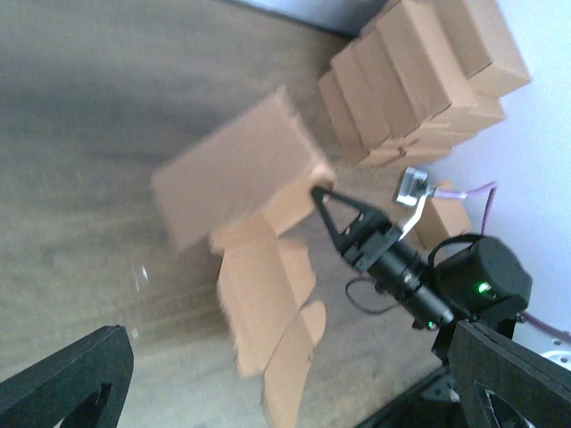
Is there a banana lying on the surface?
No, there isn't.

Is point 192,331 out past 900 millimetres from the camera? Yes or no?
no

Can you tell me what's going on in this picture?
A black robot arm is holding up a partly open cardboard piece over a wooden-looking surface, with a stack of brown cardboard boxes near a pale wall.

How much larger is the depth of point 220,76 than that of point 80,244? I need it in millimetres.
186

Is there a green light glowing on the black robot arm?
Yes, a green light is glowing on the black arm.

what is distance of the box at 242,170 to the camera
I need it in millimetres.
185

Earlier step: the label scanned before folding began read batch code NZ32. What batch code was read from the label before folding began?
The batch code was NZ32.

